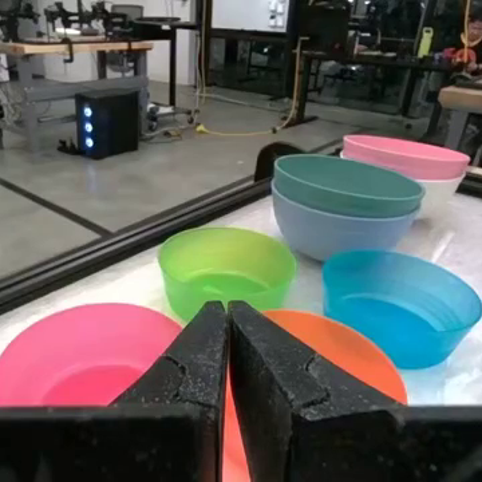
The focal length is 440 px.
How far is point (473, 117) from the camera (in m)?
1.598
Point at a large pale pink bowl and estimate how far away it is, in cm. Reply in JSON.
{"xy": [430, 162], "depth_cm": 47.7}
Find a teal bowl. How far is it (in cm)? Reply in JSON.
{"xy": [326, 173], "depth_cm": 47.2}
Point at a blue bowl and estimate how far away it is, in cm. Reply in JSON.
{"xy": [394, 295], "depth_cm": 37.5}
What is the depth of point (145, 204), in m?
2.304
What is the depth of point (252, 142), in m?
3.300
